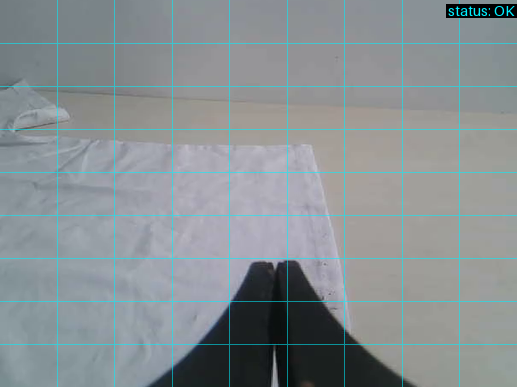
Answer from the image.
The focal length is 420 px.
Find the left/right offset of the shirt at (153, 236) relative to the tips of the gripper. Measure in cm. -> I'd say 11.1 cm to the left.
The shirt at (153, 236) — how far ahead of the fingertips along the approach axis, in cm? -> Approx. 25.4 cm.
